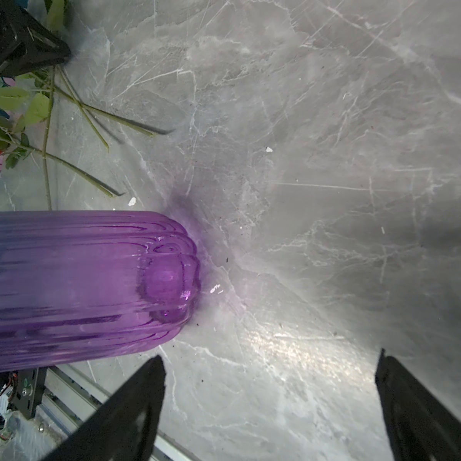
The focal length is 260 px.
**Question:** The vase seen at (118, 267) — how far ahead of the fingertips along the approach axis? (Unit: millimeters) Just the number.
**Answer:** 81

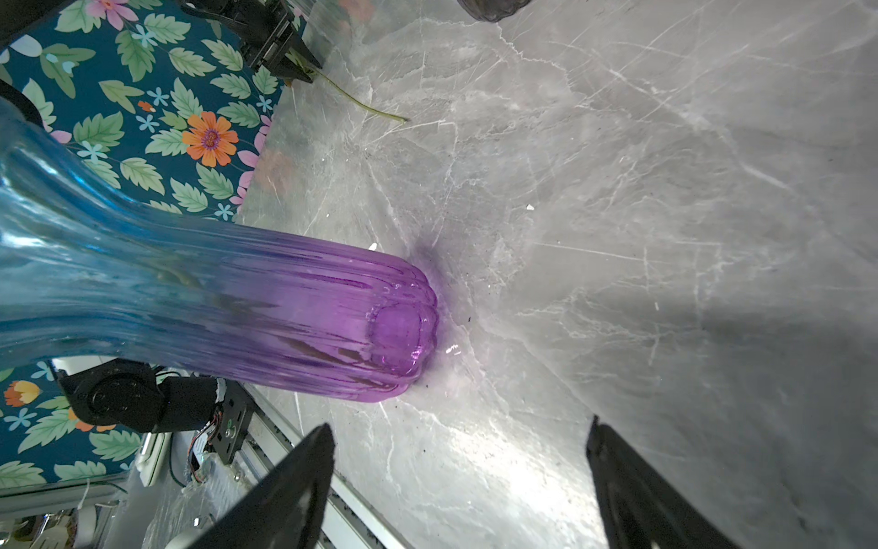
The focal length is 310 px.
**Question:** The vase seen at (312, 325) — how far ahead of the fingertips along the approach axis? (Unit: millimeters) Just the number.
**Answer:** 84

